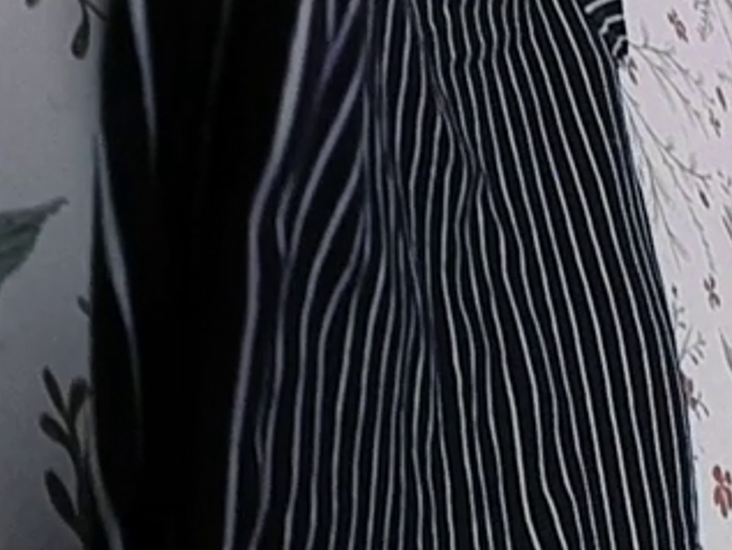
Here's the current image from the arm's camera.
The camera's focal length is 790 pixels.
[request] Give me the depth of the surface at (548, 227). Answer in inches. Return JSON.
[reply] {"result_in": 7.2}
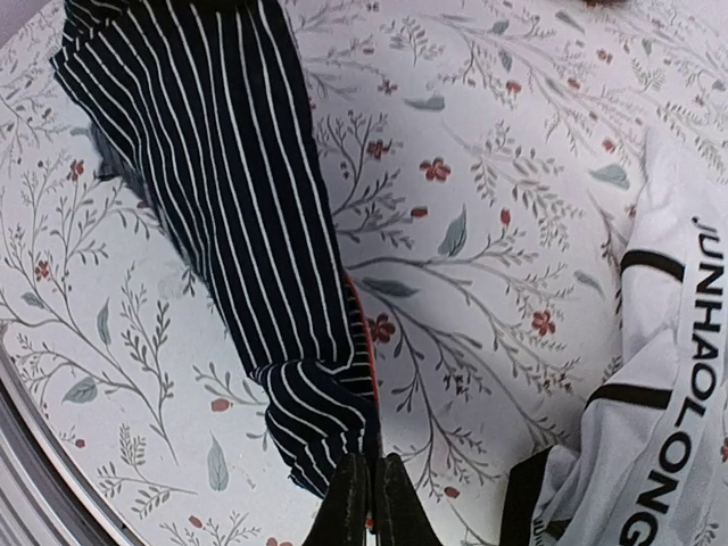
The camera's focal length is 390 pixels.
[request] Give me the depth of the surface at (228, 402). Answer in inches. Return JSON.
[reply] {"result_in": 7.2}
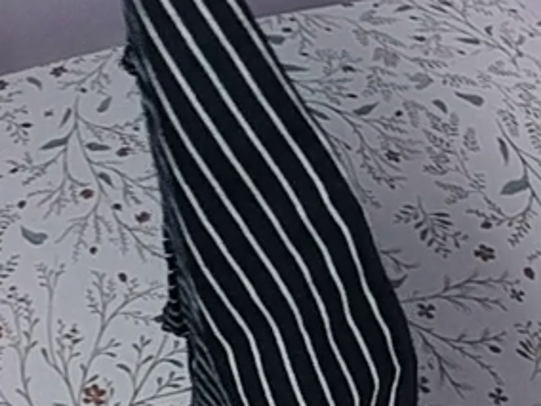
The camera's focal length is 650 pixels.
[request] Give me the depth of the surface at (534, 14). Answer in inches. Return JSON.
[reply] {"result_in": 30.8}
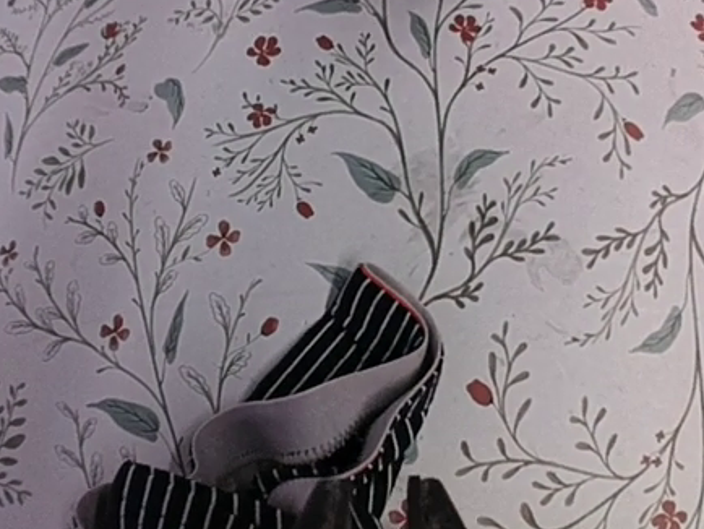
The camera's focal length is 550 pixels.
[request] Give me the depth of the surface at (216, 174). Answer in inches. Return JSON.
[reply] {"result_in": 9.2}
